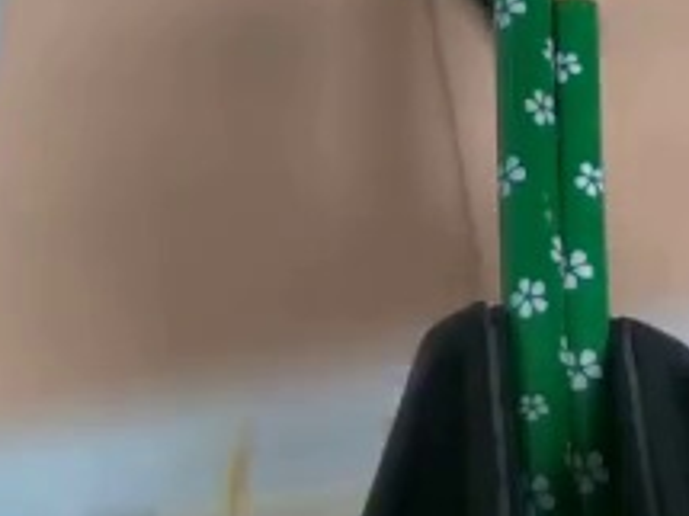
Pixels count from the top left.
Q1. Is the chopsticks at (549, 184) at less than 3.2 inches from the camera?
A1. No.

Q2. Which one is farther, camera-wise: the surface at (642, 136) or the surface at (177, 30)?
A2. surface at (177, 30)

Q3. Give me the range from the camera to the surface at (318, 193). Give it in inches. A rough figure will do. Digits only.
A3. 9

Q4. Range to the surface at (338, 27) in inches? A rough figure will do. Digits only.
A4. 10

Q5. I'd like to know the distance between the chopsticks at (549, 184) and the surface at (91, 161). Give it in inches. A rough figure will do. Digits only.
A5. 5

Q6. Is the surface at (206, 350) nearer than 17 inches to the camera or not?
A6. Yes.

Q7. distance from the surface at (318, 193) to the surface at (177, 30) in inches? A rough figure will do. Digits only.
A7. 2

